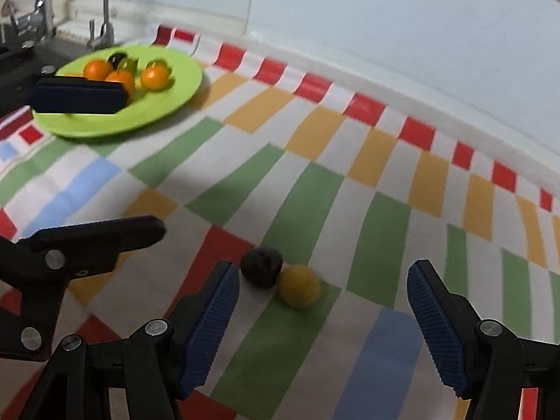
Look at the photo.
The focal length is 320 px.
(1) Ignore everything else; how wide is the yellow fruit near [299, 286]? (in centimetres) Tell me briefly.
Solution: 2.7 centimeters or so.
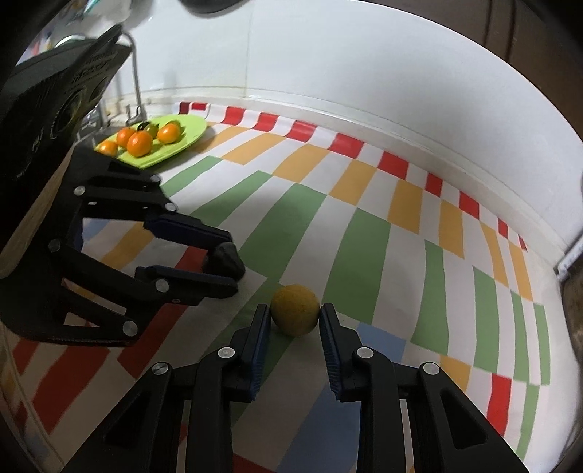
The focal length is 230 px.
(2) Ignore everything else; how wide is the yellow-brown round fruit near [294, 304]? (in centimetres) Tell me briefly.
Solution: 2.6 centimeters or so.
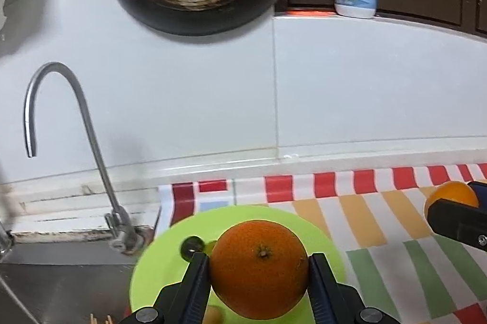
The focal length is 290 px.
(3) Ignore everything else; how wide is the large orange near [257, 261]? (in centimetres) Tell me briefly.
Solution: 3.7 centimeters or so.
